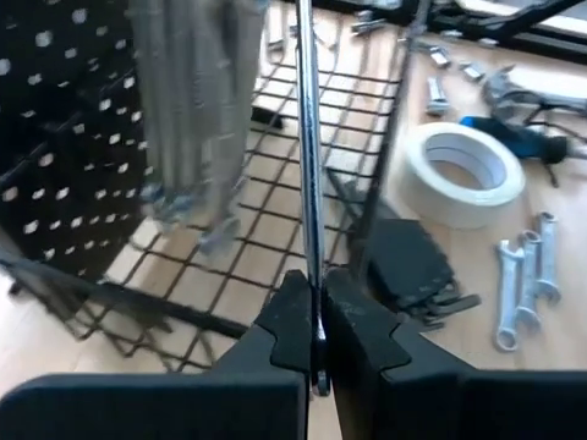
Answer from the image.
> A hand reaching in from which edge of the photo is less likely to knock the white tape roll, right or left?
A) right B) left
B) left
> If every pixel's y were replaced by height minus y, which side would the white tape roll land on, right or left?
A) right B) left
A) right
